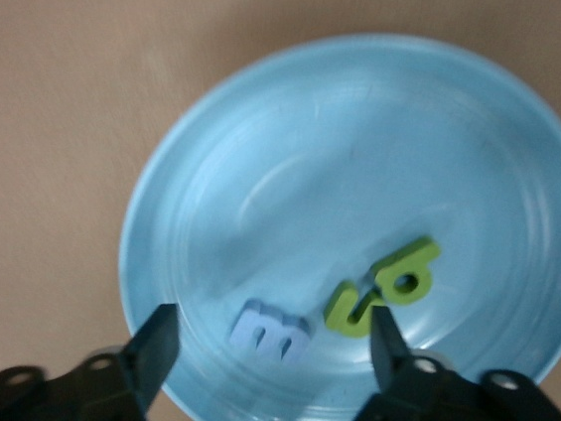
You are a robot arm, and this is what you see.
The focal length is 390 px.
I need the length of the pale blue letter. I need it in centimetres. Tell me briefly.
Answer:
close to 3.7 centimeters
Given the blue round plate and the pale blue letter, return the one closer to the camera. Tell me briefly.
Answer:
The blue round plate is closest.
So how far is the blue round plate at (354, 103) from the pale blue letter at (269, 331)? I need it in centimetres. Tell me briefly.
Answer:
Roughly 11.5 centimeters in a straight line.
